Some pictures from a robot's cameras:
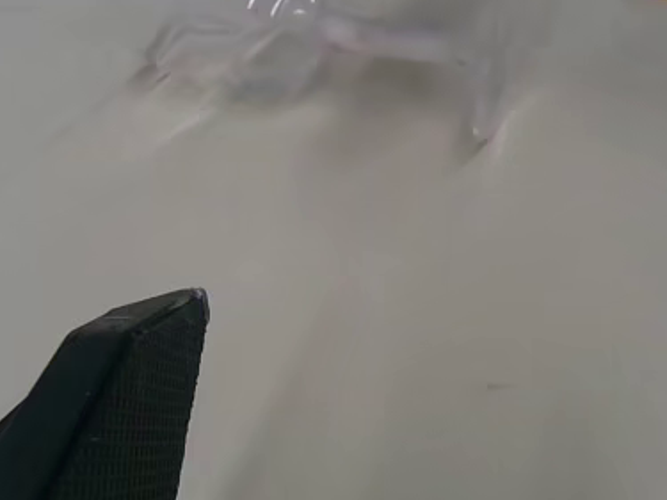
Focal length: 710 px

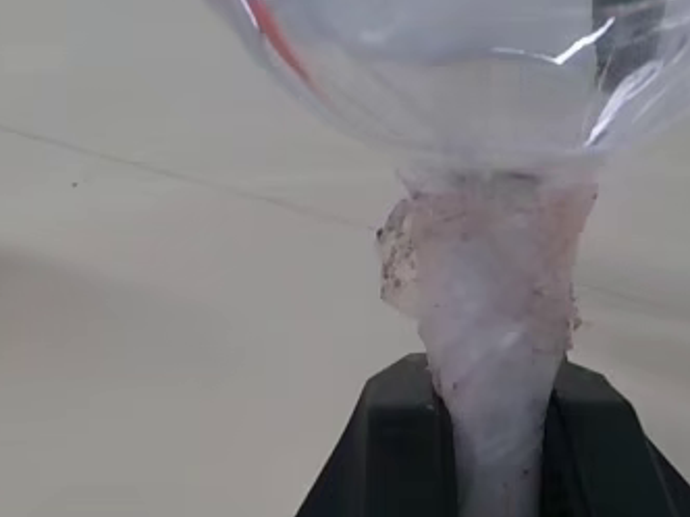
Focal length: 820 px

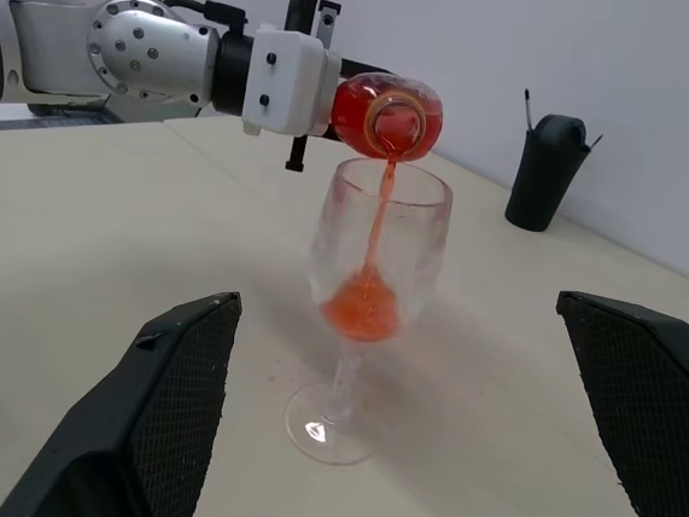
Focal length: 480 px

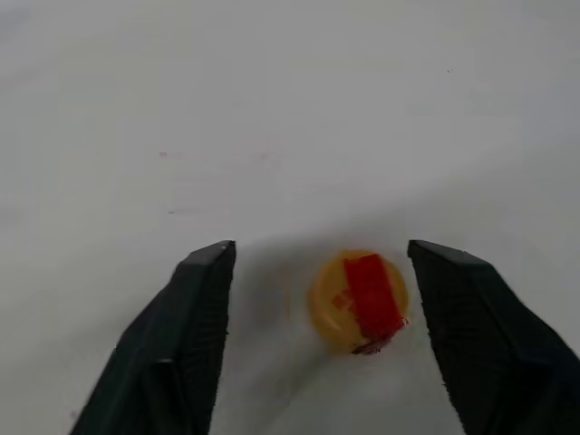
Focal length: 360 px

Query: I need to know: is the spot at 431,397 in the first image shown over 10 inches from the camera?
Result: no
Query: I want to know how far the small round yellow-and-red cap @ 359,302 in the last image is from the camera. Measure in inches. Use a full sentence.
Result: Looking through the camera, the small round yellow-and-red cap @ 359,302 in the last image is about 3.6 inches away.
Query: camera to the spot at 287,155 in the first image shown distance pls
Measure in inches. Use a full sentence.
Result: The distance between the lens and the spot at 287,155 in the first image shown is 11.2 inches.
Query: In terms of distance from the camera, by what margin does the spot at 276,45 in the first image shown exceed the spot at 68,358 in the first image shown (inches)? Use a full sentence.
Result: The front-to-back separation from the spot at 68,358 in the first image shown back to the spot at 276,45 in the first image shown is 9.6 inches.
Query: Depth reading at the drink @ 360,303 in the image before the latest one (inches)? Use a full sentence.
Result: The camera depth at the drink @ 360,303 in the image before the latest one is 9.8 inches.
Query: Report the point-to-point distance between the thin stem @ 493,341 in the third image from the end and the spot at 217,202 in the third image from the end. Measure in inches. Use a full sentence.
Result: The straight-line distance between the thin stem @ 493,341 in the third image from the end and the spot at 217,202 in the third image from the end is 8.1 inches.
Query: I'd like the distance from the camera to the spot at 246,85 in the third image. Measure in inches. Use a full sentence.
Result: The estimated depth of the spot at 246,85 in the third image from the camera is 10.8 inches.
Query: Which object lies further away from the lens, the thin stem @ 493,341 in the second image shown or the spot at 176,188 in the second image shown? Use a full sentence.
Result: Between the thin stem @ 493,341 in the second image shown and the spot at 176,188 in the second image shown, the greater distance from the camera belongs to the spot at 176,188 in the second image shown.
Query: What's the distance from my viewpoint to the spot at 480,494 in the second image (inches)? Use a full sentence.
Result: The distance from the camera to the spot at 480,494 in the second image comes out to 2.9 inches.
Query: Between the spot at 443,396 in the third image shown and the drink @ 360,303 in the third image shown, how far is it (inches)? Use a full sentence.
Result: From the drink @ 360,303 in the third image shown to the spot at 443,396 in the third image shown it is 5.7 inches.
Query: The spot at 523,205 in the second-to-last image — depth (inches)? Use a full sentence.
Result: The camera sees the spot at 523,205 in the second-to-last image at a depth of 23.9 inches.
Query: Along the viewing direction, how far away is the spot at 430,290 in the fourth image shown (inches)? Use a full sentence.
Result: The camera is separated from the spot at 430,290 in the fourth image shown by 3.4 inches.
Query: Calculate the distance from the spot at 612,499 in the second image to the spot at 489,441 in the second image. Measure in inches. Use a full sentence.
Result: Going straight from the spot at 612,499 in the second image to the spot at 489,441 in the second image covers 0.5 inches.
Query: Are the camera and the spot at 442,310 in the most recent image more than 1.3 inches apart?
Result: yes
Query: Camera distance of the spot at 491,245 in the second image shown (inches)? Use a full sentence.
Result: The camera depth at the spot at 491,245 in the second image shown is 2.8 inches.
